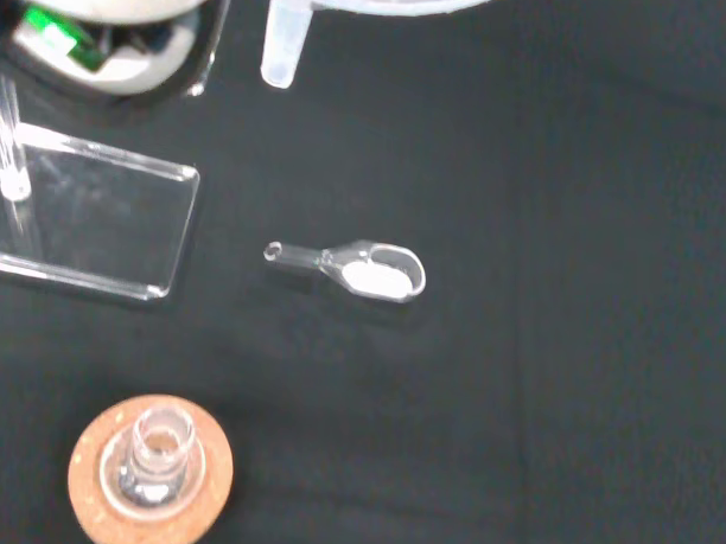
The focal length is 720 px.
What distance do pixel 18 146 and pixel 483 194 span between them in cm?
31.6

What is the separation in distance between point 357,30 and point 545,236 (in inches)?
8.82

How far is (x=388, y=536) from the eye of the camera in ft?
1.343

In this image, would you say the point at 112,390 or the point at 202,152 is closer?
the point at 112,390

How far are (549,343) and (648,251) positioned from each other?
0.132 metres

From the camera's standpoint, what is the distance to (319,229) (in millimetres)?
490

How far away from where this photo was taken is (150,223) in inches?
17.93

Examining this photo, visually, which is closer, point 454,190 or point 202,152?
point 202,152

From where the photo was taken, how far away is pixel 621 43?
68.1 cm

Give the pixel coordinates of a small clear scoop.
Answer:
(360, 269)

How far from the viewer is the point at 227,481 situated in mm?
370

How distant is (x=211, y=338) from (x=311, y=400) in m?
0.070

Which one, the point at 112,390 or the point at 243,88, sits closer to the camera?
the point at 112,390

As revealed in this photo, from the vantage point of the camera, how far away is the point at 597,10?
0.693 metres

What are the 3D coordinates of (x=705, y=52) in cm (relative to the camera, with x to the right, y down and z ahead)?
(33.3, -21.4, 71.3)

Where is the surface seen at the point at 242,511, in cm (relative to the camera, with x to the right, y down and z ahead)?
(-6.5, 13.0, 39.3)

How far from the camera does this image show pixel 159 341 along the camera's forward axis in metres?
0.422

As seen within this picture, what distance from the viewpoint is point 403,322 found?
0.477 metres
